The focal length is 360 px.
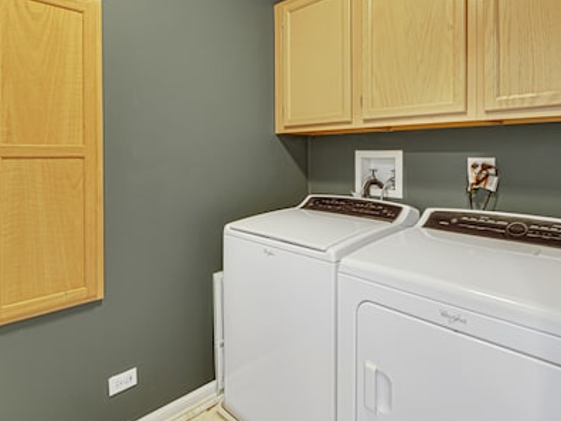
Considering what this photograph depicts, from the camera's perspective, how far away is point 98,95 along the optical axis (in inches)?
57.8

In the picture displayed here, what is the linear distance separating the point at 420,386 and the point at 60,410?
1411 mm

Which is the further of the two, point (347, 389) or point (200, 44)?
point (200, 44)

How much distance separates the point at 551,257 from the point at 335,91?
120 centimetres

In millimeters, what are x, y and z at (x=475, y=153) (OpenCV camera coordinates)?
(953, -284, 1701)

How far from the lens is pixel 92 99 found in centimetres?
146

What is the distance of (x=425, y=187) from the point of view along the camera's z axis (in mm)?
1899

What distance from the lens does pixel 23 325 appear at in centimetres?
145

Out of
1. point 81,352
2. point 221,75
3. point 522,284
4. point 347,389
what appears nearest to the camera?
point 522,284

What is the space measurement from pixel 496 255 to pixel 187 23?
5.61 ft

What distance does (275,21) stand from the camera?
6.93 ft

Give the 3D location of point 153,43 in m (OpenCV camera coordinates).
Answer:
(-0.59, -0.79, 1.64)

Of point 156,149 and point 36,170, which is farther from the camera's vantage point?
point 156,149

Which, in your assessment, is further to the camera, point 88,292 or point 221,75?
point 221,75

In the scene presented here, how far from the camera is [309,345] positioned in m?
1.45

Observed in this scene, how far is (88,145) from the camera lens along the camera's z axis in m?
1.47

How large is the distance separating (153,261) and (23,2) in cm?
116

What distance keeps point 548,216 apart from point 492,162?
0.32 m

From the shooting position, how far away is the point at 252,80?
2060 mm

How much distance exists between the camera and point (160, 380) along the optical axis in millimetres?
1874

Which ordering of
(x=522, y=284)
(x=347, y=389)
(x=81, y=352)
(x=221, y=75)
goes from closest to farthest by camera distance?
(x=522, y=284) < (x=347, y=389) < (x=81, y=352) < (x=221, y=75)

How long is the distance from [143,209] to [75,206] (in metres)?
0.29

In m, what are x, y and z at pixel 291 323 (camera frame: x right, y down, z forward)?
(0.05, 0.45, 1.51)
